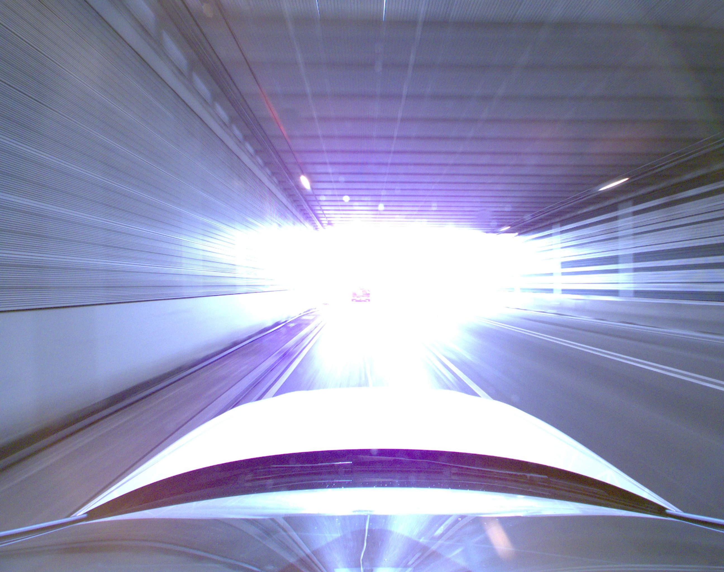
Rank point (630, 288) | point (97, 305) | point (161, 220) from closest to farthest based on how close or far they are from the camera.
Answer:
point (97, 305) → point (161, 220) → point (630, 288)

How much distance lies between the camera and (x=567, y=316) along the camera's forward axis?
1252 cm

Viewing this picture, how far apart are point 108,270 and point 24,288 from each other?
2.83 ft

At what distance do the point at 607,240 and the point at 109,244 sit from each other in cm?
1692

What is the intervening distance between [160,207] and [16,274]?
6.90 ft

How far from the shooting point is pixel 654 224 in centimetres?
1039

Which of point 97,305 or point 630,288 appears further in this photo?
point 630,288

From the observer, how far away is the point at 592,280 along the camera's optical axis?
43.5 feet

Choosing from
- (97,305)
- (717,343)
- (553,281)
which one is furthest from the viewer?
(553,281)

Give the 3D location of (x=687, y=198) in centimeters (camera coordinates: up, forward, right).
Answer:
(293, 935, 1108)

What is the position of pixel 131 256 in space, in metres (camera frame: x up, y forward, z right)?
(0.37, 3.72, -3.23)

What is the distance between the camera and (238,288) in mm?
6931

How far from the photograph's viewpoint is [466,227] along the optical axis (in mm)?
18177

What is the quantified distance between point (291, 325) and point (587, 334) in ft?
31.0

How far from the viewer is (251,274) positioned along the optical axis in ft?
25.3

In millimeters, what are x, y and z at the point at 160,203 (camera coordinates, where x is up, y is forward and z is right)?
(1252, 4253, -3246)

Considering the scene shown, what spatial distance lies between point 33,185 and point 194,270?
8.45 feet

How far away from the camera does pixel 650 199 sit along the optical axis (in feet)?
34.5

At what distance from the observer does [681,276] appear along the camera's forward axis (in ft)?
31.4

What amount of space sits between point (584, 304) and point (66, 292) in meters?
15.9

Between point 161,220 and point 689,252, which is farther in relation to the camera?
point 689,252

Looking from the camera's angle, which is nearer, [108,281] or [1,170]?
[1,170]

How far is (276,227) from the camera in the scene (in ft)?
33.2
